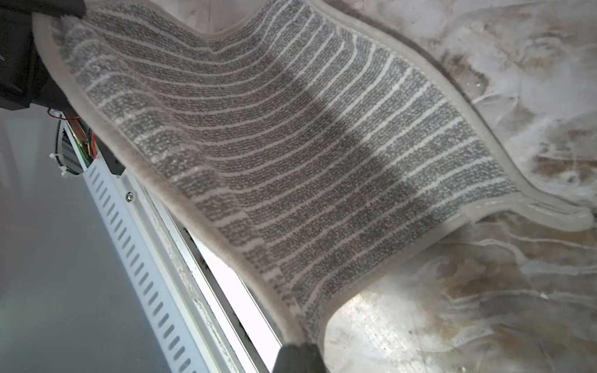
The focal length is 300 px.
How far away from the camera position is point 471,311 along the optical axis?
0.165 meters

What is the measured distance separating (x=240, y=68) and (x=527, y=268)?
218 millimetres

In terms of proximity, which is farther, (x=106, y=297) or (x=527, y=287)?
(x=106, y=297)

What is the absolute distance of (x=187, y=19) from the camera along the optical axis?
300 mm

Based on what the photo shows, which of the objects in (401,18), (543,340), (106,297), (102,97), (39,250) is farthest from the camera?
(39,250)

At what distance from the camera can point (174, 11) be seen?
311 millimetres

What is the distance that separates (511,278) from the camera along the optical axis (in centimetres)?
15.9

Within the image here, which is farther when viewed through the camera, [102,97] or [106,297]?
[106,297]

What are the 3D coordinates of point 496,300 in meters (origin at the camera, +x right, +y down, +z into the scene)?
(0.109, 0.059, 0.161)

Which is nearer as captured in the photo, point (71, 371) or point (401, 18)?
point (401, 18)

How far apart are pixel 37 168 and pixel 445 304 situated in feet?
1.658

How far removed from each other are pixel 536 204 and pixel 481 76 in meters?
0.075

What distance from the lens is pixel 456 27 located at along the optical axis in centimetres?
18.5

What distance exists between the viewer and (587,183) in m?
0.149

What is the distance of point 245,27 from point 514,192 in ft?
0.753

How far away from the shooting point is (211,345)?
24.4cm

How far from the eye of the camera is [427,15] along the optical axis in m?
0.194

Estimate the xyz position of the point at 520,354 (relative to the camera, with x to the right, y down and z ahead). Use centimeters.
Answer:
(11.7, 8.3, 15.3)

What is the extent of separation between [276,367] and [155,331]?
0.243m

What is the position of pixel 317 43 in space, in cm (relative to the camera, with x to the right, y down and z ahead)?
(1.4, -9.8, 21.9)

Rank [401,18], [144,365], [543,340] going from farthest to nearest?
[144,365]
[401,18]
[543,340]

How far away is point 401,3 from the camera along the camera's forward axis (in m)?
0.202

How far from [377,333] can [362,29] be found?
0.630 ft
